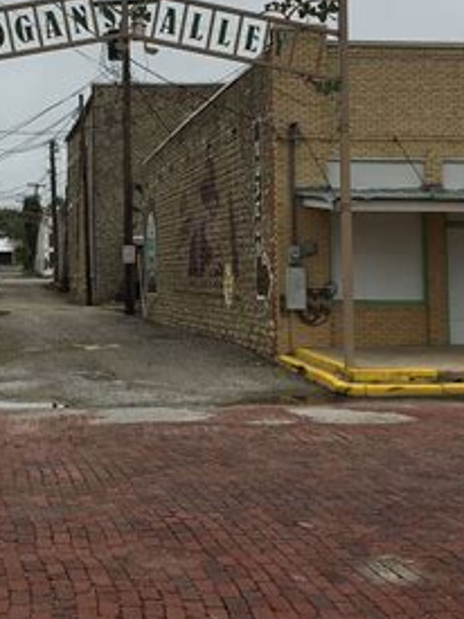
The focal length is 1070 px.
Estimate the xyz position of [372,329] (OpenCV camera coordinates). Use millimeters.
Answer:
(2377, 320, 18718)

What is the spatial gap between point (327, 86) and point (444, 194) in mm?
2735

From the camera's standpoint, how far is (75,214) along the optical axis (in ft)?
165

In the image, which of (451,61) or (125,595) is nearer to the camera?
(125,595)

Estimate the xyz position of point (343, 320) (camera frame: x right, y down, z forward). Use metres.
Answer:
(1.70, 0.15, 16.85)

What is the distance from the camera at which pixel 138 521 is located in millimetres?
7229

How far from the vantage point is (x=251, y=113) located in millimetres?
19102

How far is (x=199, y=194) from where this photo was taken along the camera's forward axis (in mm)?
23753

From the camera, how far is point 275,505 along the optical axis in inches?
307

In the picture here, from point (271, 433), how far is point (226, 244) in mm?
10384

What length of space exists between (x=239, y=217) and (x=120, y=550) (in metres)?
14.2

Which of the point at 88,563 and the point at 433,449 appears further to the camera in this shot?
the point at 433,449

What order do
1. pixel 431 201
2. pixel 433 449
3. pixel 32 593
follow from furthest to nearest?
pixel 431 201, pixel 433 449, pixel 32 593

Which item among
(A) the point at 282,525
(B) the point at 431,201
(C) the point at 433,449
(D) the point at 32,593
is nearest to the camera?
(D) the point at 32,593

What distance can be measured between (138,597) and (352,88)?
45.9 feet

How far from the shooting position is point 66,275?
181 feet

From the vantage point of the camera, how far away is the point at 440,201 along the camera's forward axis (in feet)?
57.1

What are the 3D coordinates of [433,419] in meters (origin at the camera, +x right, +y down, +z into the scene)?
(2.28, 1.24, 12.71)

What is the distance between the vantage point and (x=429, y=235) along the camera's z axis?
61.7 feet

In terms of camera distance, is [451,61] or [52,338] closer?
[451,61]

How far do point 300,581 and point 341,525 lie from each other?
4.31 ft

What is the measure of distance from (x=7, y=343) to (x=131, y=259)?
9.99 meters

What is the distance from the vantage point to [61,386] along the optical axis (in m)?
15.3
